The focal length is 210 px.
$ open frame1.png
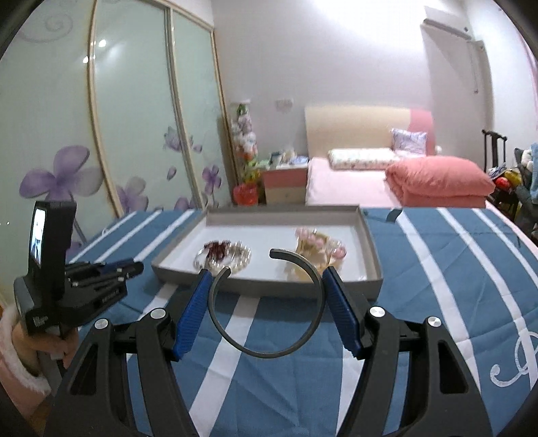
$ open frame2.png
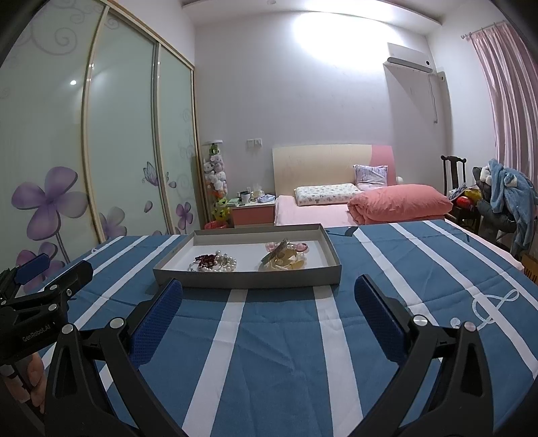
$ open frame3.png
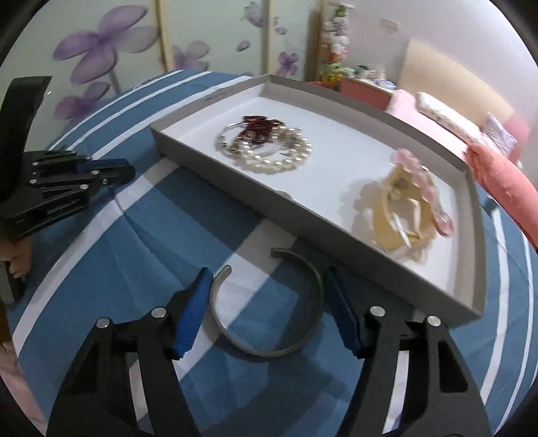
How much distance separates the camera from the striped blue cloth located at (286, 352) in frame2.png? 193 millimeters
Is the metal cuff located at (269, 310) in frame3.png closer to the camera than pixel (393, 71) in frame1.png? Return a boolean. true
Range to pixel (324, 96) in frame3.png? 246 millimeters
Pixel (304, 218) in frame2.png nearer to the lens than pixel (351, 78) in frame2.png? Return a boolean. true
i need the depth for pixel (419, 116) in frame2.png 1980 millimeters
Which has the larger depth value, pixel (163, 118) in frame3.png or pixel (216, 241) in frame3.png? pixel (163, 118) in frame3.png
